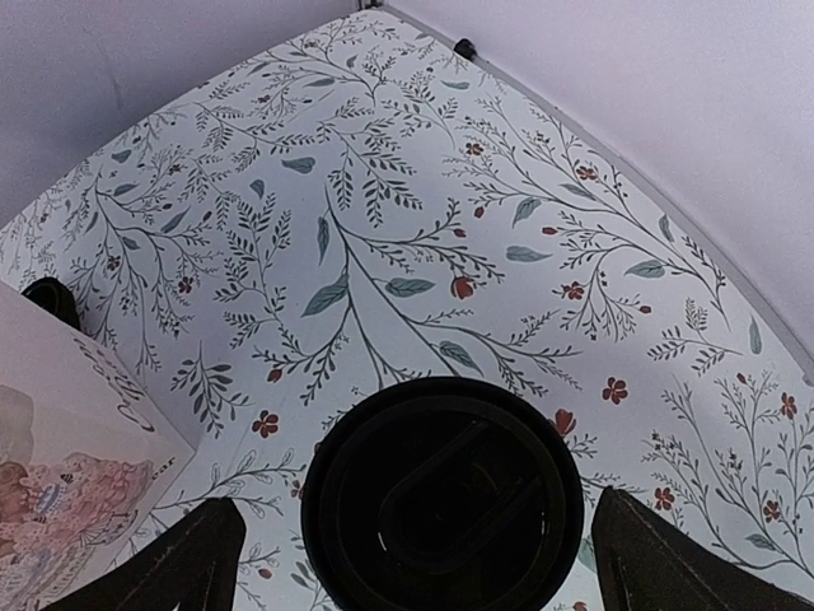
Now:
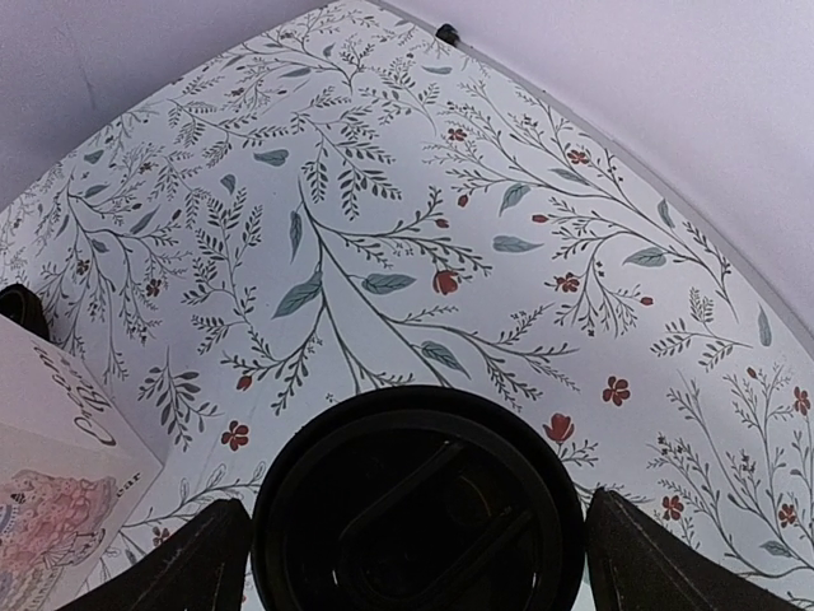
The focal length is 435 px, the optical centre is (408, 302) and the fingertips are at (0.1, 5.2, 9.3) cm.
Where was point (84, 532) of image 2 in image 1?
[119, 512]
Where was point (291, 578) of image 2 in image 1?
[339, 535]
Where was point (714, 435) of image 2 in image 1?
[704, 434]
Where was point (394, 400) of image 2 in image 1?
[429, 387]
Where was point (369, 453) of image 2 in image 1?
[407, 430]
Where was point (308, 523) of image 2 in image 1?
[354, 488]
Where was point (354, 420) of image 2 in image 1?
[397, 403]
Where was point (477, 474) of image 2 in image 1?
[496, 448]
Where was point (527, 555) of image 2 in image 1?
[535, 516]
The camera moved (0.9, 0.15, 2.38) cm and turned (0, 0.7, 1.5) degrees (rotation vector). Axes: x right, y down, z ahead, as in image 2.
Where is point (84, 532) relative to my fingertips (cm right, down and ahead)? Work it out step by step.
In image 1: (119, 512)
Lens distortion: too large to triangulate
Depth by eye ≈ 16.4 cm
Right of the camera ≈ -17.3 cm
Down from the camera ≈ 12.3 cm
Offset = (right, down, depth) − fingertips = (-17.3, 12.3, 16.4) − (0.1, 5.2, 9.3) = (-17.4, 7.1, 7.1) cm
Is that point where the fingertips would close? no
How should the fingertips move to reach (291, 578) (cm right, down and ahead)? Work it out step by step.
In image 1: (339, 535)
Lens distortion: too large to triangulate
Depth by eye ≈ 8.6 cm
Right of the camera ≈ -2.8 cm
Down from the camera ≈ 6.5 cm
Offset = (right, down, depth) − fingertips = (-2.8, 6.5, 8.6) − (0.1, 5.2, 9.3) = (-2.9, 1.3, -0.7) cm
Is that point where the fingertips would close? maybe
